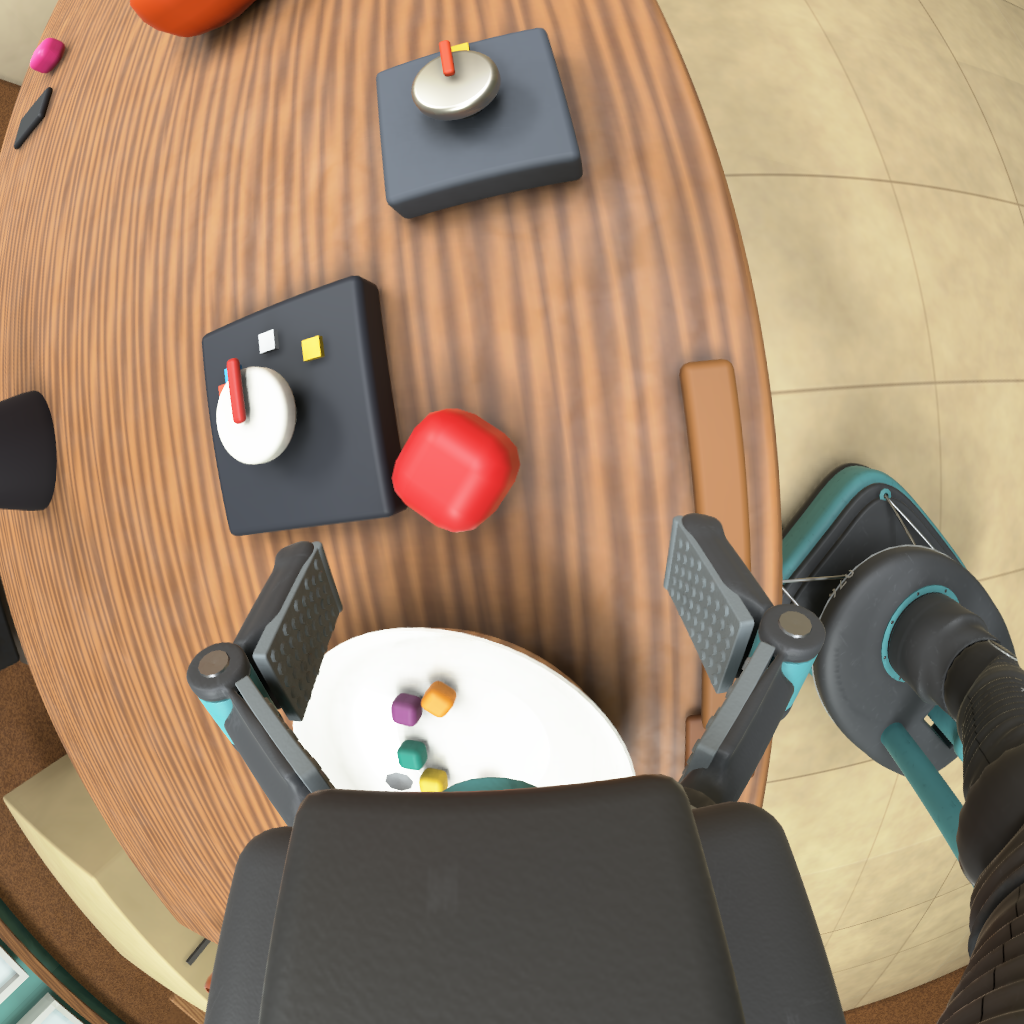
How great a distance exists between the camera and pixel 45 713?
1256mm

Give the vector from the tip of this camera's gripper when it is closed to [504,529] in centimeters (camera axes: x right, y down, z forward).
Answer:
(-0.1, -0.4, 14.5)

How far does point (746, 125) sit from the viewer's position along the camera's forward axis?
0.776 metres

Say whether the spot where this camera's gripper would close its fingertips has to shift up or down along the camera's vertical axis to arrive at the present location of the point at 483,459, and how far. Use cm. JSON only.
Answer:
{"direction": "up", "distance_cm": 3.8}

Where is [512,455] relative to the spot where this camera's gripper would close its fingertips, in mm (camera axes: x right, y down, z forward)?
(4, -42, 103)

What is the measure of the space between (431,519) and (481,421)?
0.181 ft

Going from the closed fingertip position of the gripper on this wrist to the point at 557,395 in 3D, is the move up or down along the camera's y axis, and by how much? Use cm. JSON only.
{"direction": "up", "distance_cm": 7.8}

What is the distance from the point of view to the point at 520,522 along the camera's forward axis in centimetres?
27.8

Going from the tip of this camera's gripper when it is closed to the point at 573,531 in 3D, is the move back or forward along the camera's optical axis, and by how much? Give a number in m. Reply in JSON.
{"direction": "forward", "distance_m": 0.137}

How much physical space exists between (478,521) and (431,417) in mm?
55

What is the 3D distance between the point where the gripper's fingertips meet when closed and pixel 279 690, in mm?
67

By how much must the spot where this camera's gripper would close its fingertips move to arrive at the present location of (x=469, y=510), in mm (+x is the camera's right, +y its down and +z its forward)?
(-16, -15, 93)

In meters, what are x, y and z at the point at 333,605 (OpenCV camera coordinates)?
(-0.052, 0.027, 0.133)

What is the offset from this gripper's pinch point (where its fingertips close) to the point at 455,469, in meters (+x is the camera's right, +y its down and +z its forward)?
(-0.022, -0.034, 0.086)

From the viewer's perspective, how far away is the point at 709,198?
220 mm

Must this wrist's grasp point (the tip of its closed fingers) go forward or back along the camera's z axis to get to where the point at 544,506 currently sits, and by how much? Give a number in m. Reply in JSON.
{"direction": "forward", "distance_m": 0.138}

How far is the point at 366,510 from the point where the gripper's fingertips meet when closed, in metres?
0.150

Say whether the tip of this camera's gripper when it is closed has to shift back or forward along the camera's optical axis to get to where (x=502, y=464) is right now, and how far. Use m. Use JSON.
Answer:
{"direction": "forward", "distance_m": 0.090}

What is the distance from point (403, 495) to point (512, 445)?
60 millimetres

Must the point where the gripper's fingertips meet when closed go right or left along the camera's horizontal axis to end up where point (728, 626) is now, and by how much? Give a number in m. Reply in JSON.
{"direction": "right", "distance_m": 0.050}
